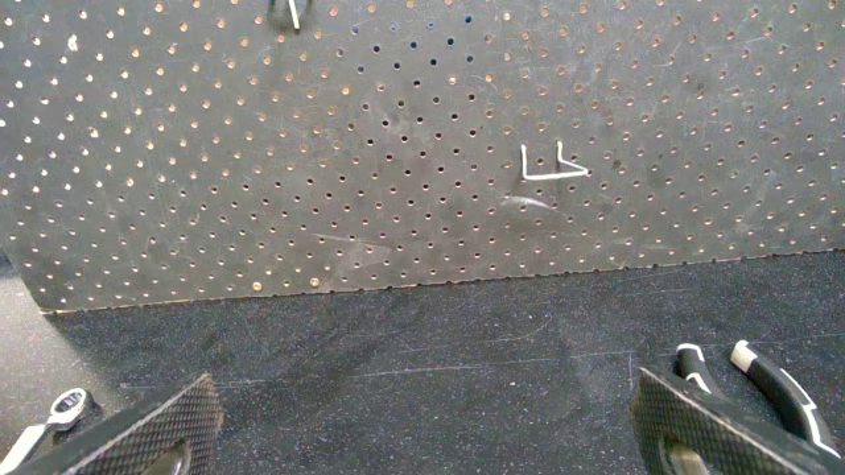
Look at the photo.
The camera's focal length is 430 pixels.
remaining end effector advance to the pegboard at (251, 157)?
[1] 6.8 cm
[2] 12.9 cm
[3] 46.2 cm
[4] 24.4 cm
[4]

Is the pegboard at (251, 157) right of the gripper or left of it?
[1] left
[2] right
[1]

